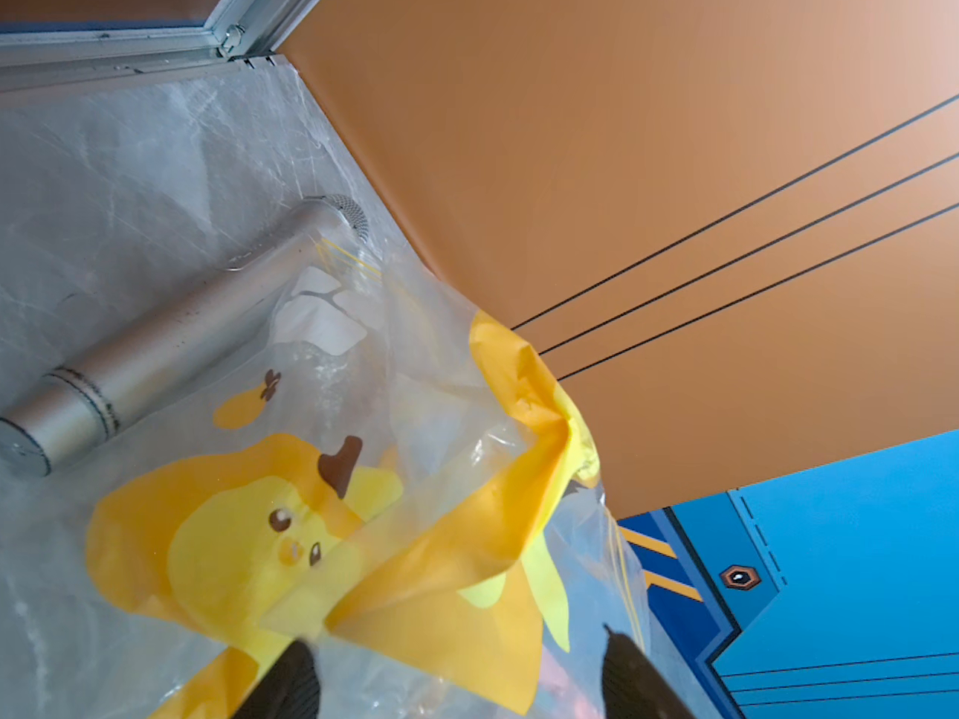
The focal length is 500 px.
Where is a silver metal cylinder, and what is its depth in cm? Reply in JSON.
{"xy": [105, 389], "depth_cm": 18.6}
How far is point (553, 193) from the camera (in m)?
0.445
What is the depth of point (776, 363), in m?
0.473
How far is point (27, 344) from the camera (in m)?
0.195
